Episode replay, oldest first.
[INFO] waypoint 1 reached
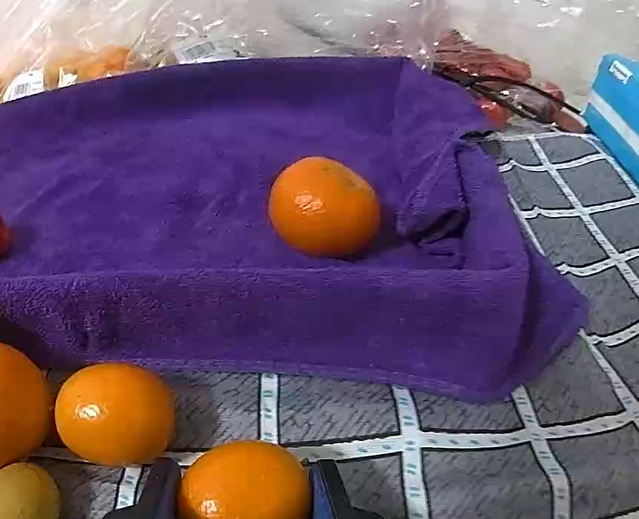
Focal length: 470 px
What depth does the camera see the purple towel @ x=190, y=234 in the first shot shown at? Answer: Around 19.6 centimetres
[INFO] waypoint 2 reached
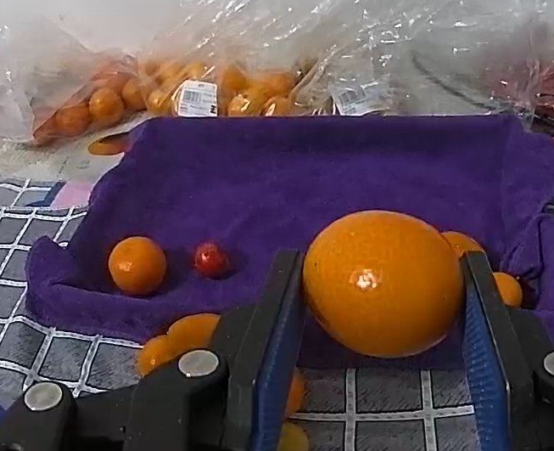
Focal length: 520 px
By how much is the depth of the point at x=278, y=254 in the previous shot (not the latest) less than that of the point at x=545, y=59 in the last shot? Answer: 25.7 centimetres
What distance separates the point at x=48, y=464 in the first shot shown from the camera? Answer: Around 12.0 centimetres
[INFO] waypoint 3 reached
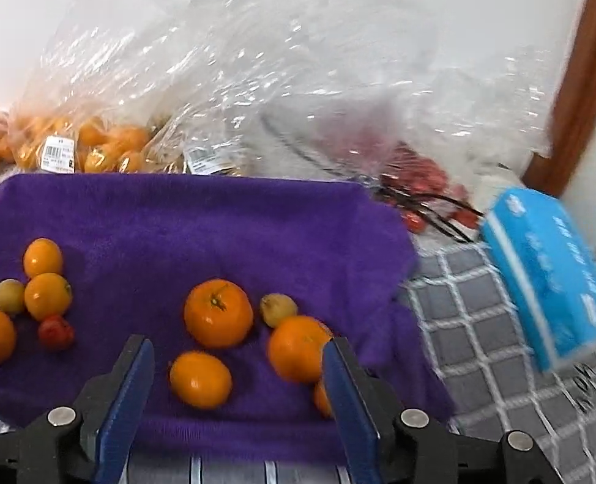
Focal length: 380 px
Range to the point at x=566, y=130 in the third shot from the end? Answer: Around 28.3 centimetres
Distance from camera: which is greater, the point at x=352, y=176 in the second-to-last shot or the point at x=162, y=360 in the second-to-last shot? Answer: The point at x=352, y=176 in the second-to-last shot
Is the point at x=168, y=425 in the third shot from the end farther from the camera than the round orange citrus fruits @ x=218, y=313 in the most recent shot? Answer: No
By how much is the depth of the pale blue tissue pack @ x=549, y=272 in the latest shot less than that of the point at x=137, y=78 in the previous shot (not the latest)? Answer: 30.8 centimetres
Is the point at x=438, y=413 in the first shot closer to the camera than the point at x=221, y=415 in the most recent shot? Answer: Yes
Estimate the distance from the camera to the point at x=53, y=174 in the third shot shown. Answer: Around 28.5 centimetres
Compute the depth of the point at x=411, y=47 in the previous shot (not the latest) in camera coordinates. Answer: Around 39.5 centimetres
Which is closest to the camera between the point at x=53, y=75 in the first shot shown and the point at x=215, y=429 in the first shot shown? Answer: The point at x=215, y=429 in the first shot shown
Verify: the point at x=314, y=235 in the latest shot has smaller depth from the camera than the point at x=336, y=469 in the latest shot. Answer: No
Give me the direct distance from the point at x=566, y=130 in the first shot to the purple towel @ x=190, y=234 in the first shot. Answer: Around 25.7 centimetres
